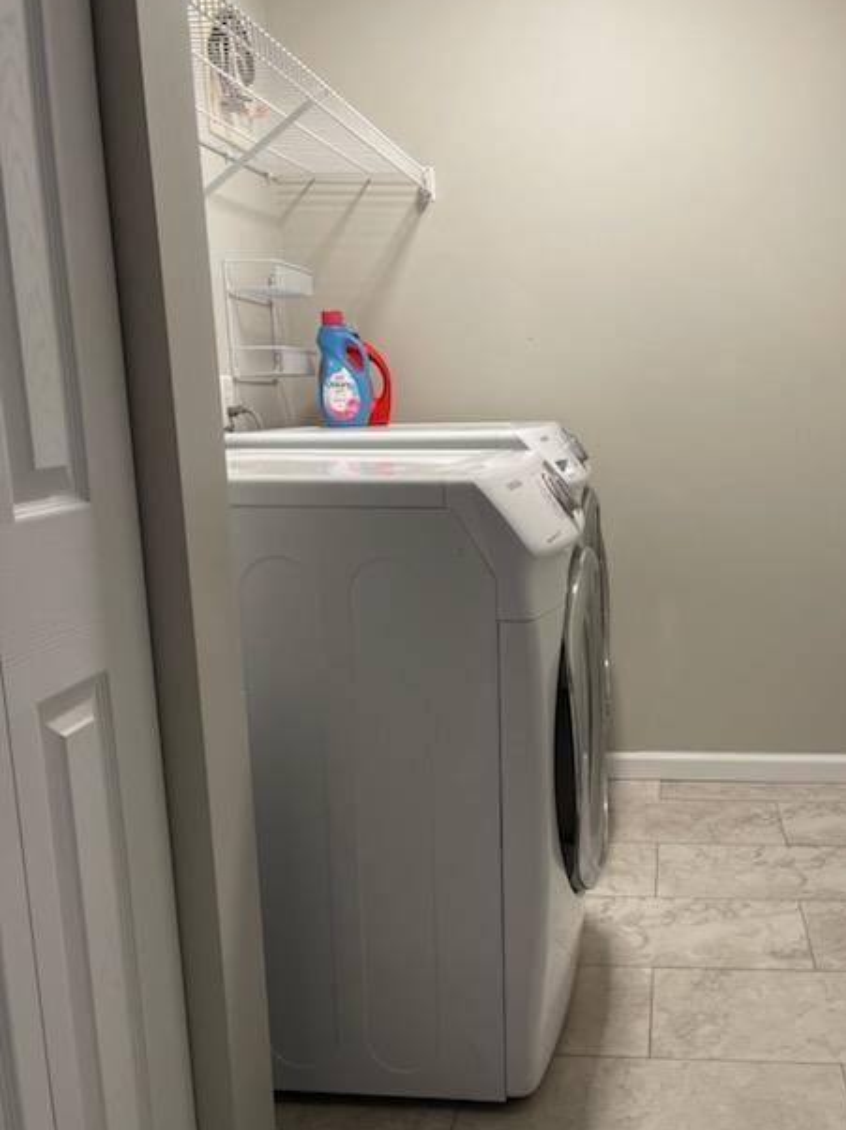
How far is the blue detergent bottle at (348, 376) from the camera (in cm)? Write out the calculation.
Endpoints: (340, 312), (343, 428)
True size ≈ 29.4 cm
Size in the image = sqrt((343 - 340)^2 + (428 - 312)^2) = 116 px
Focal length ≈ 1070 px
Distance = focal length * true size / size in the image = 1070 * 29.4 / 116 = 271.2 cm
